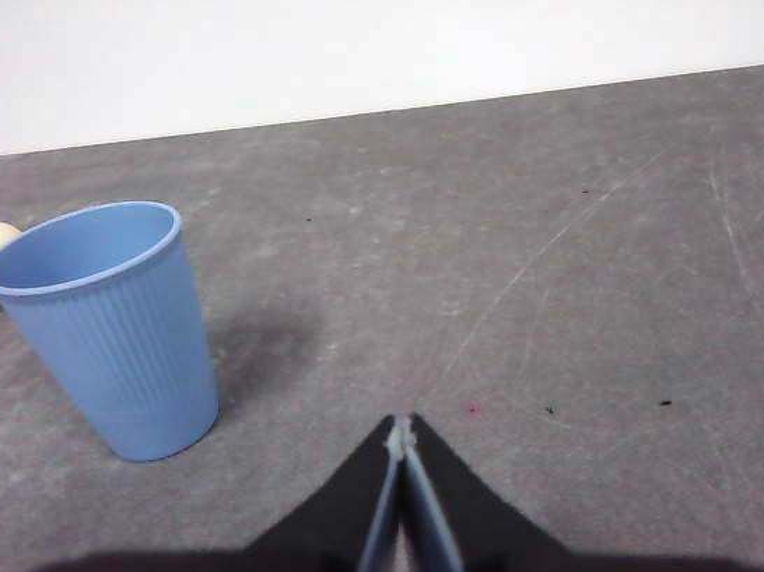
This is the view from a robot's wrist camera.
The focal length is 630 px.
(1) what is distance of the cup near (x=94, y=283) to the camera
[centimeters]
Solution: 24.5 centimeters.
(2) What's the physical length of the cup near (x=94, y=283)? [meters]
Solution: 0.118 meters.
